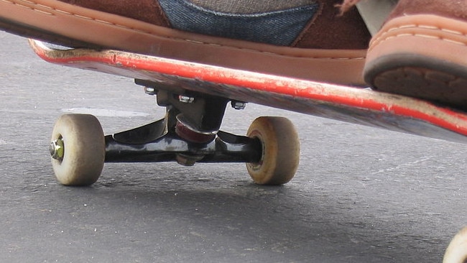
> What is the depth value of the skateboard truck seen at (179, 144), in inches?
37.6 inches
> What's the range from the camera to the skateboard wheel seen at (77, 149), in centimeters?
92.6 centimeters
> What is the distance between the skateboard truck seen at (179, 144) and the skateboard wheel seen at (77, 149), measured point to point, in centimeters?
8.0 centimeters
